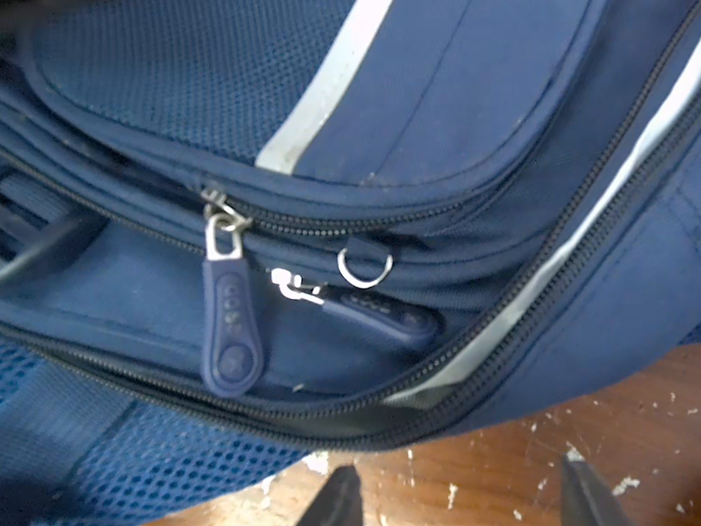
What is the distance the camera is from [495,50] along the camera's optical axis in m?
0.12

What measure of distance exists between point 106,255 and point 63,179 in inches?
0.89

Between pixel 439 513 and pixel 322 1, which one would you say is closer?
pixel 322 1

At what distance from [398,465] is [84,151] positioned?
0.15 metres

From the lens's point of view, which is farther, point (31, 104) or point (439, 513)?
point (439, 513)

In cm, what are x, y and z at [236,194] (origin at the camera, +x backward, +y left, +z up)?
(-11.9, 2.7, 1.6)

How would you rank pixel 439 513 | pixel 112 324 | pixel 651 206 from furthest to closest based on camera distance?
pixel 439 513 → pixel 112 324 → pixel 651 206

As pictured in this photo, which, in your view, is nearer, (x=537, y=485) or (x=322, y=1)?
(x=322, y=1)

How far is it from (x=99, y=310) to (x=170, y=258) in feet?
0.08

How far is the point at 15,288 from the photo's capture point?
0.470ft

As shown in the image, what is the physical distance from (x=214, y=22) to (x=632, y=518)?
0.705ft

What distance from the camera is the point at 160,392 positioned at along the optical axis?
14.5 cm

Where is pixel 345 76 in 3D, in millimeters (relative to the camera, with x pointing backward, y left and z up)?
(-121, 1, 47)

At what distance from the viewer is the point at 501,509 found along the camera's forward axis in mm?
178

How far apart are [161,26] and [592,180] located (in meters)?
0.12

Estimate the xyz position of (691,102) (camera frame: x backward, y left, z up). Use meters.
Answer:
(-0.108, -0.093, 0.041)

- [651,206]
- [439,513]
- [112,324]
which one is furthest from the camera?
[439,513]

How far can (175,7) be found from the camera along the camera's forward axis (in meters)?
0.13

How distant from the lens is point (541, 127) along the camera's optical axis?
0.380ft

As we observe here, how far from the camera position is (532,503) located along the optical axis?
0.578 feet

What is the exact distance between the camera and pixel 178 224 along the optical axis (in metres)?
0.13

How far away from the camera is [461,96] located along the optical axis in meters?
0.12
